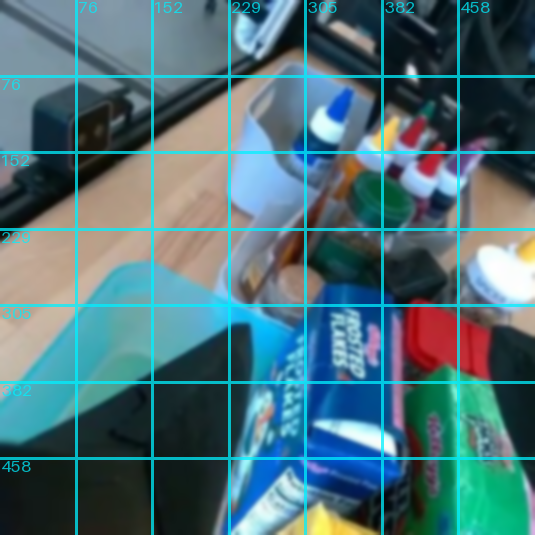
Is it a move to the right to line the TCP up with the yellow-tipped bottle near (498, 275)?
yes

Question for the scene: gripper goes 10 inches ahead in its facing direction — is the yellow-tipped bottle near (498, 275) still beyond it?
no

